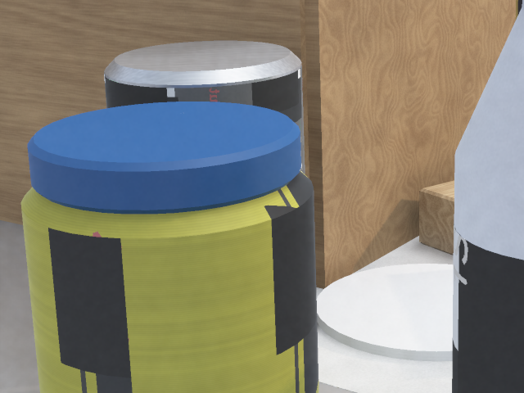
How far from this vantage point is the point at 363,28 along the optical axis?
1.641 ft

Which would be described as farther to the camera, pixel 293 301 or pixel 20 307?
pixel 20 307

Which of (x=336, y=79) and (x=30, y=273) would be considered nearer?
(x=30, y=273)

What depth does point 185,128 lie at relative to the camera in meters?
0.355

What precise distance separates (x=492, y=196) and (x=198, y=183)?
9.8 cm

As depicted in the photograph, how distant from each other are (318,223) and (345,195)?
0.065 feet

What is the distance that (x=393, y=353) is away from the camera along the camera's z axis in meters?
0.435

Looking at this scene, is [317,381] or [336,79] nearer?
[317,381]

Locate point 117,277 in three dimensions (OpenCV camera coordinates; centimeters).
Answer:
(-4.0, 2.3, 32.4)

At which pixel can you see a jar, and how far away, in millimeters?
[172,251], 321 millimeters

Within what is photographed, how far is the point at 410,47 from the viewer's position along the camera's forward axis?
0.536m

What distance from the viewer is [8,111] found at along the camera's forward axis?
0.593 metres

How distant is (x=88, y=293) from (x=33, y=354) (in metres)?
0.133

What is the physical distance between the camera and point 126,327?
328 millimetres

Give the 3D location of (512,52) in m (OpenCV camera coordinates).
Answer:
(0.054, -0.031, 0.251)

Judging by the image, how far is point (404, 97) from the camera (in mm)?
538

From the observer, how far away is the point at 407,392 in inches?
16.06
